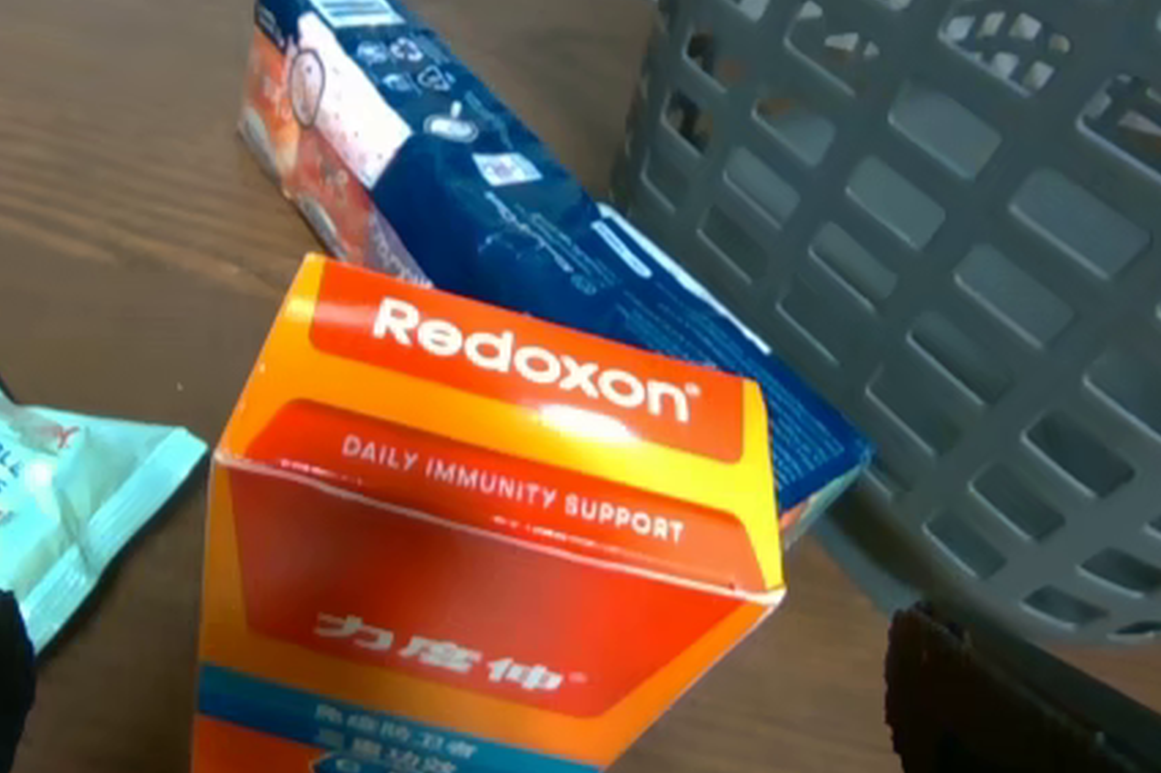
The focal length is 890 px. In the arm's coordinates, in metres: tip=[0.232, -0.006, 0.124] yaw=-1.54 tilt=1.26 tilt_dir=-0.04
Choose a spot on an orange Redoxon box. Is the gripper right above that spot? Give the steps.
Orange Redoxon box: at (495, 514)
Going straight down, the gripper lands: below the picture
Offset right in the picture: about 0.004 m
Offset up in the picture: about 0.013 m
Picture right, in the arm's axes = (cos(yaw), sin(yaw)) = (cos(-1.54), sin(-1.54)) = (0.031, -1.000)
Picture up, in the arm's axes = (-sin(yaw), cos(yaw)) = (1.000, 0.031)
Move = offset right * picture right + offset up * picture up = 0.004 * (0.031, -1.000) + 0.013 * (1.000, 0.031) = (0.013, -0.004) m
Target = tip + move = (0.232, -0.006) + (0.013, -0.004) = (0.245, -0.010) m
Length of the move = sqrt(0.013^2 + (-0.004)^2) = 0.014 m
Lined up (within 0.02 m)? 0.014 < 0.02, so yes
